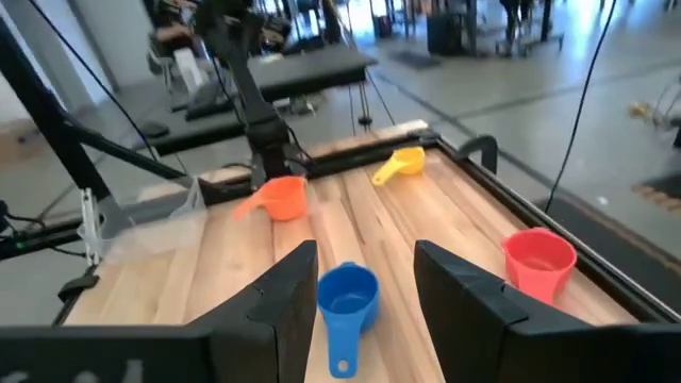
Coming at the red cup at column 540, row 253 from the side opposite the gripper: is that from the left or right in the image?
right
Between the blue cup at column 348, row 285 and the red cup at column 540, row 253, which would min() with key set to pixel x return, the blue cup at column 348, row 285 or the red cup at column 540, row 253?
the blue cup
